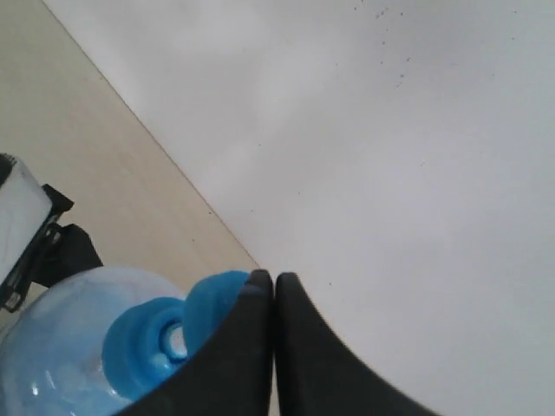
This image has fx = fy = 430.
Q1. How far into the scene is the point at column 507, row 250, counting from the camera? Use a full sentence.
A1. The estimated depth of the point at column 507, row 250 from the camera is 362 millimetres.

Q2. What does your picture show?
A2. It shows dark gripper fingers beside a translucent object with blue rounded parts, in front of a mostly blank, pale surface.

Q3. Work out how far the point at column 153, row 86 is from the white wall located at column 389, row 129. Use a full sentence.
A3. The estimated distance from the white wall located at column 389, row 129 to the point at column 153, row 86 is 279 millimetres.

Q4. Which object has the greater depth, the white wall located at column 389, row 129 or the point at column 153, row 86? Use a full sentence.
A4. Measured from the camera, the farther of the white wall located at column 389, row 129 and the point at column 153, row 86 is the point at column 153, row 86.

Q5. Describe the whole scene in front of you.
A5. A pale, whitish surface with a few dark specks fills most of the view, with a beige area running diagonally along the left. At the lower left is a translucent rounded object with bright blue parts, next to a white and black piece. Two dark gripper fingers reach up from the bottom edge.

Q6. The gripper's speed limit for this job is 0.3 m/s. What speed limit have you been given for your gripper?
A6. 0.3 m/s

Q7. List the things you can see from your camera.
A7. Pale wall, beige strip, translucent blue-tipped object, white and black part, dark fingers

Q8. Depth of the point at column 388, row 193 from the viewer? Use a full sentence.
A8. The point at column 388, row 193 appears at a camera distance of 399 millimetres.

